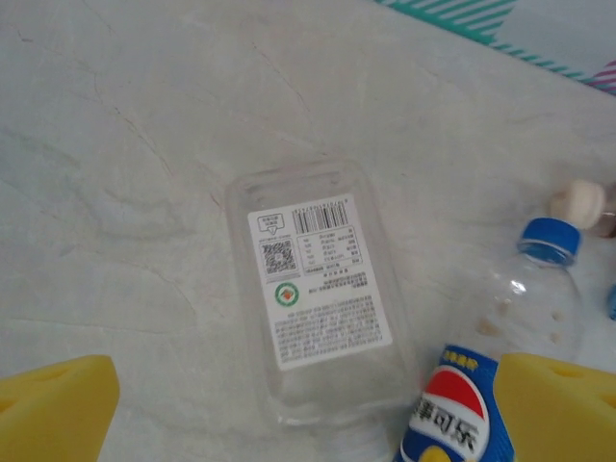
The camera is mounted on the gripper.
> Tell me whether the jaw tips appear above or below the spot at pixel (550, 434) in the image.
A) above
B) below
A) above
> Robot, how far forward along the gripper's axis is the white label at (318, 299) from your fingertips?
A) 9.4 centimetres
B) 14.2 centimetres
A) 9.4 centimetres
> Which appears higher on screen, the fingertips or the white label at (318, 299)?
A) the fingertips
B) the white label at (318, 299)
B) the white label at (318, 299)
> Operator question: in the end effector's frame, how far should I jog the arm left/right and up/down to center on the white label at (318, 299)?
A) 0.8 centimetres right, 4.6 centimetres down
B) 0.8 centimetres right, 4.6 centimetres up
A) 0.8 centimetres right, 4.6 centimetres down
